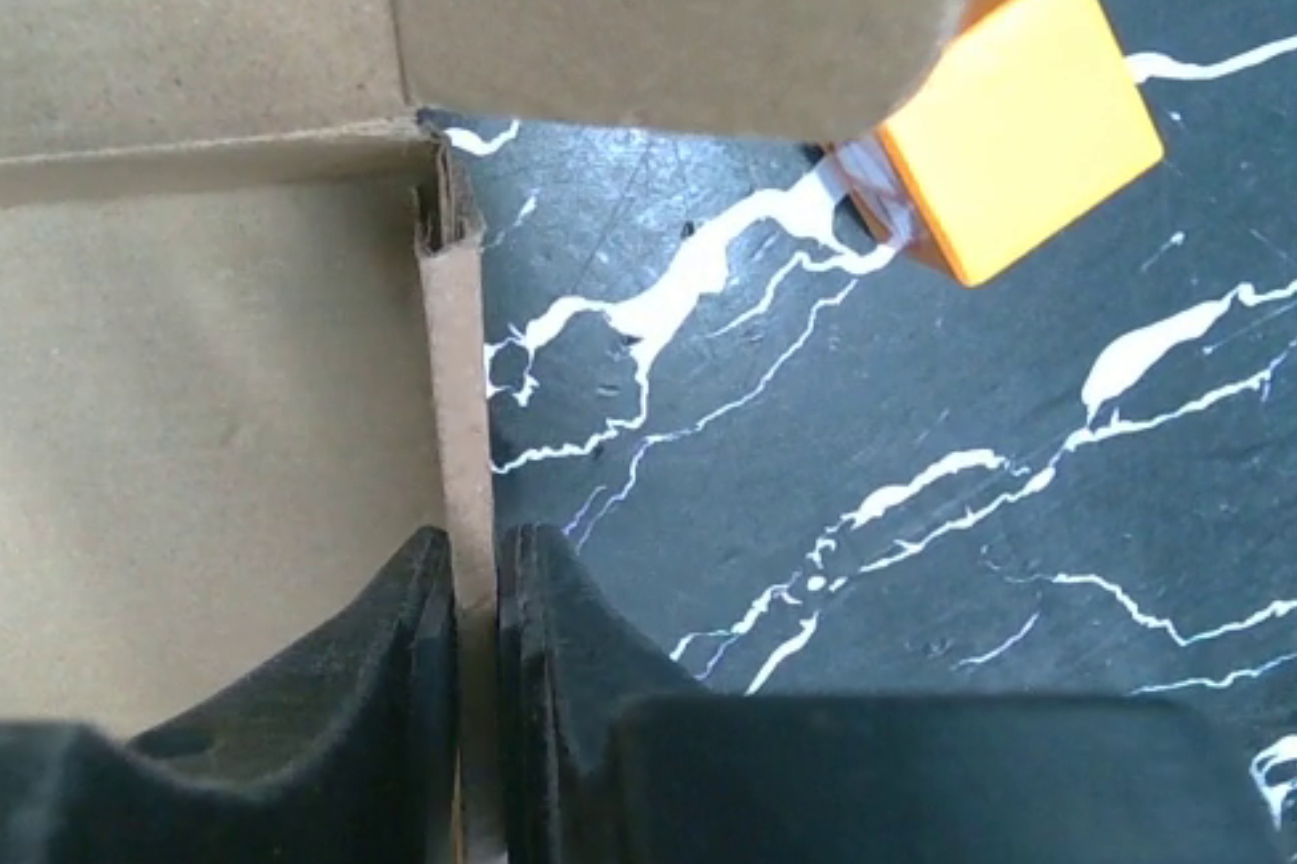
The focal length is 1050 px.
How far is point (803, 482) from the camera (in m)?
0.17
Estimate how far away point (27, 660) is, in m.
0.16
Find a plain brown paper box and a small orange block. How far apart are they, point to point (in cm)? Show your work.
Plain brown paper box: at (54, 455), depth ≈ 15.2 cm
Small orange block: at (1024, 126), depth ≈ 12.3 cm
Gap in the image plane ≈ 13.4 cm
Depth gap = 15.2 - 12.3 = 2.9 cm
Total distance = √(gap in the image plane² + depth gap²) = √(13.4² + 2.9²) = 13.7 cm
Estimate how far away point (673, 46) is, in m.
0.07
